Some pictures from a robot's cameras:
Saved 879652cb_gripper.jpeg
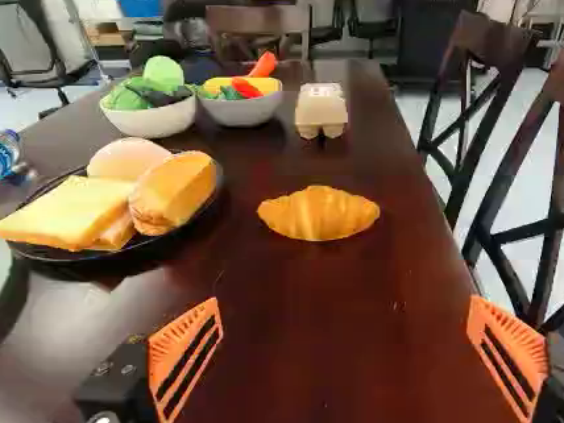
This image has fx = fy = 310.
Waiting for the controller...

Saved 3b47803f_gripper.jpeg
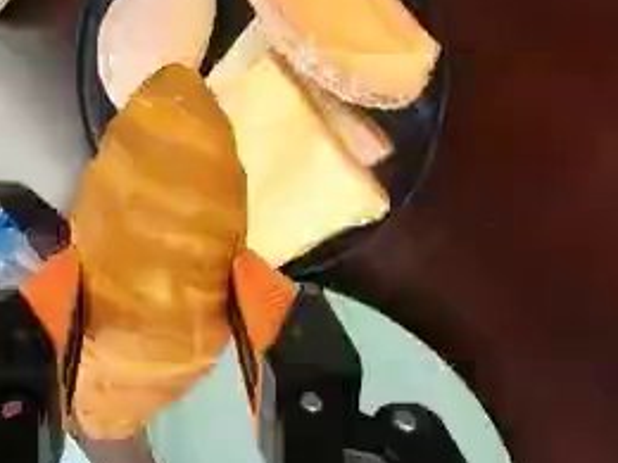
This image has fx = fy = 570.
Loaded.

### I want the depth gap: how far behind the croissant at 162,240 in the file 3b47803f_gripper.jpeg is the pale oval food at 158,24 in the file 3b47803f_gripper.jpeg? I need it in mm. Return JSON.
{"estimate_mm": 164}

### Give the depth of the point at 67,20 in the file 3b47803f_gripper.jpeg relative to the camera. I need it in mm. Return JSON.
{"estimate_mm": 408}

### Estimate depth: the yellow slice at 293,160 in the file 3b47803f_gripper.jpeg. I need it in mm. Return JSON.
{"estimate_mm": 339}

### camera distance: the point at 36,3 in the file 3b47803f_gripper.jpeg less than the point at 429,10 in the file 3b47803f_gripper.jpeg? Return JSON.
{"estimate": false}

